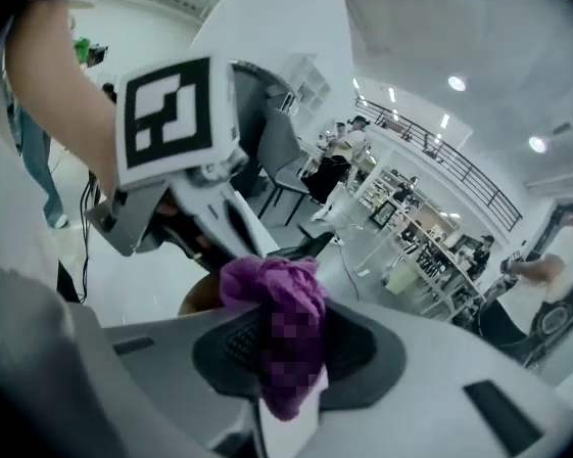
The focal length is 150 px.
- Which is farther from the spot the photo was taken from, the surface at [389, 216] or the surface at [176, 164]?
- the surface at [389, 216]
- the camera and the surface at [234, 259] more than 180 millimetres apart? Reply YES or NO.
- NO
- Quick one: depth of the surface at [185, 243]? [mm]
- ~103 millimetres
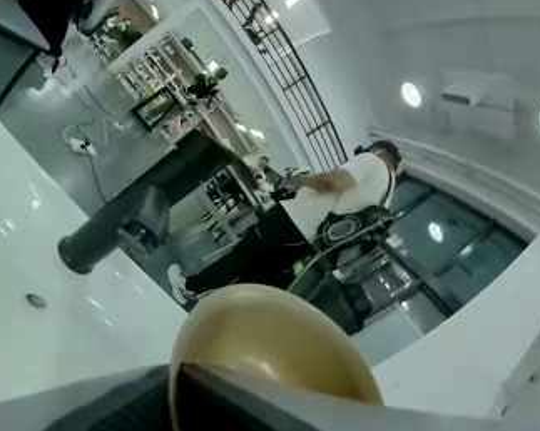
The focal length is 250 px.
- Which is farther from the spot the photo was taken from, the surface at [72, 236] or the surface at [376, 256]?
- the surface at [376, 256]
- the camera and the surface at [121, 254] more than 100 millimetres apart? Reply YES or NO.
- YES
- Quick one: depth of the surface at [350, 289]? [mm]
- ~2150 millimetres
